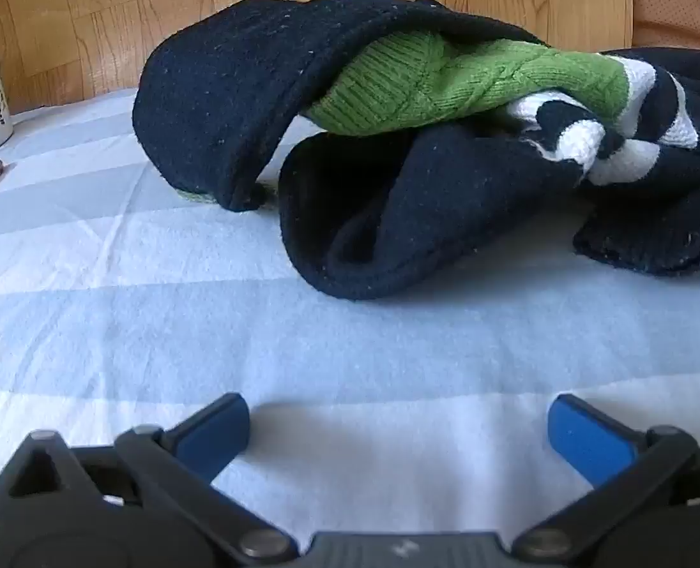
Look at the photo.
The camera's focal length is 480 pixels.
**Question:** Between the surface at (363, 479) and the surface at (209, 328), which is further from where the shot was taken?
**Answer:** surface at (209, 328)

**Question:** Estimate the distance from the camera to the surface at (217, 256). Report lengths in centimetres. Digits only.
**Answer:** 21.8

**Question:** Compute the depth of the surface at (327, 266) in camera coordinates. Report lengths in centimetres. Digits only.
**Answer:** 18.2

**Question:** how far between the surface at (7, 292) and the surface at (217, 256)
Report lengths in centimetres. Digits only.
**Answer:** 13.0

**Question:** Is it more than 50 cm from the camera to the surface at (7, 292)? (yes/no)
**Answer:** No

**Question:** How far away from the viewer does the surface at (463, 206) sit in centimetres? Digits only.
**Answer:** 15.4

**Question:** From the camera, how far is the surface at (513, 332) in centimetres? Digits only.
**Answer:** 16.9

